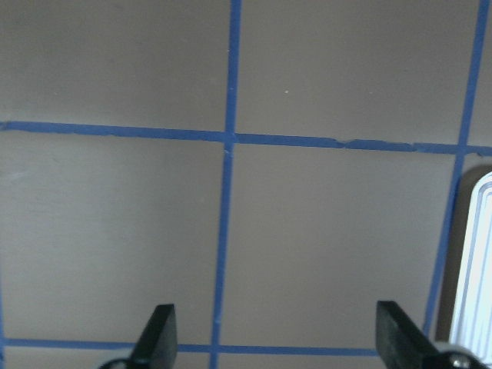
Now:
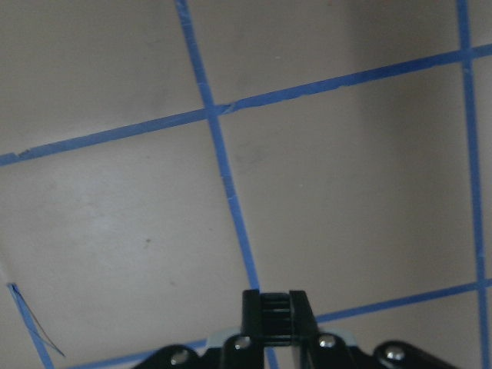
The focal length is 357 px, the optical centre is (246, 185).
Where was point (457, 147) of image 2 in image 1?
[212, 217]
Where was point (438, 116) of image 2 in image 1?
[198, 185]
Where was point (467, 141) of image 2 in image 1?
[222, 215]
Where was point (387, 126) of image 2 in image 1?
[149, 182]
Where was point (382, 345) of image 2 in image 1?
on the gripper
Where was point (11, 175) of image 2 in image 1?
out of view
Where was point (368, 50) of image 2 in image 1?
[140, 109]
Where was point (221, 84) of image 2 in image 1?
out of view
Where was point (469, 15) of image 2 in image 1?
[235, 105]
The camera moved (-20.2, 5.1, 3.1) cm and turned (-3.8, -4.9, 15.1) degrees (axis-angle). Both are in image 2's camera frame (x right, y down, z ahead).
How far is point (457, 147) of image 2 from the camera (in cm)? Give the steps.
Match in image 1: (212, 217)
Lens distortion: small
Without the rotation = (212, 217) rotated by (3.8, 4.9, -15.1) degrees = (249, 197)
Shift in x = 249 − 457 = -208 px
Pixels from centre = 249 − 246 = 3 px
Depth = (focal length × move right − pixels from centre × move ahead) / shift = (357 × (-20.2) − 3 × 3.1) / (-208) = (-7211.4 − 9.3) / (-208) = -7220.7 / (-208) = 34.7 cm
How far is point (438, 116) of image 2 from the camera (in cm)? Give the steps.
Match in image 1: (198, 185)
Lens distortion: small
Without the rotation = (198, 185) rotated by (3.8, 4.9, -15.1) degrees = (227, 170)
Shift in x = 227 − 438 = -211 px
Pixels from centre = 227 − 246 = -19 px
Depth = (focal length × move right − pixels from centre × move ahead) / shift = (357 × (-20.2) − (-19) × 3.1) / (-211) = (-7211.4 − (-58.9)) / (-211) = -7152.5 / (-211) = 33.9 cm
